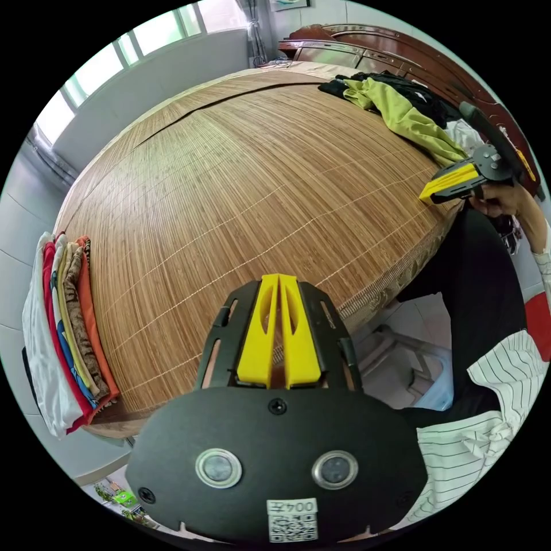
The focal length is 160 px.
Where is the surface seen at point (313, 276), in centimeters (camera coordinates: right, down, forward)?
(4.0, -0.4, 18.0)

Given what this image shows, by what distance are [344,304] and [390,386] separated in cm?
89.3

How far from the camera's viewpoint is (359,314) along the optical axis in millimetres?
187

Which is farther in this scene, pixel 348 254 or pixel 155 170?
pixel 155 170

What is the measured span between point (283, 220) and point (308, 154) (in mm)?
154

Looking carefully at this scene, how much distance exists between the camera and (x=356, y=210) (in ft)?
0.639

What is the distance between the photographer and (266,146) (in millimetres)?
248

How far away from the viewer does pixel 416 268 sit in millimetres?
212

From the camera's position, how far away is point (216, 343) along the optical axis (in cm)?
7.3

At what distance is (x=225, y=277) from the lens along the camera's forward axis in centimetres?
18.8

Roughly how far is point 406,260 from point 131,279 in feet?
1.381

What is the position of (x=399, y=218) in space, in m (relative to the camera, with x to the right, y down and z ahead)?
(0.182, -0.091, 0.189)

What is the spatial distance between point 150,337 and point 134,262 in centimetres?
13.4

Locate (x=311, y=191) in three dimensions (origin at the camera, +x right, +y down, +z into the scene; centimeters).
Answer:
(4.9, -12.5, 20.7)

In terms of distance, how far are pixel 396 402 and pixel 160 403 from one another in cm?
108.2

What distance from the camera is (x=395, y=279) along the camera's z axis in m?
0.183

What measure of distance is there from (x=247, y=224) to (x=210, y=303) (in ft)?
0.363

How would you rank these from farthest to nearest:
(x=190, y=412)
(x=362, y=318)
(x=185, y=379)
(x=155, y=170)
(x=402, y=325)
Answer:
1. (x=402, y=325)
2. (x=155, y=170)
3. (x=362, y=318)
4. (x=185, y=379)
5. (x=190, y=412)

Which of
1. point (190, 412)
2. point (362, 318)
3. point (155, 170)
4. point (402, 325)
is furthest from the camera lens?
point (402, 325)

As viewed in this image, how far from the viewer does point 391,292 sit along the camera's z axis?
21.0cm

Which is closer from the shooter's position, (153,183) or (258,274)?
(258,274)

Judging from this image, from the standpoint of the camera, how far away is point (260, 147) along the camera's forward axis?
0.249m

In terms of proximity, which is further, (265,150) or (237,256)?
(265,150)
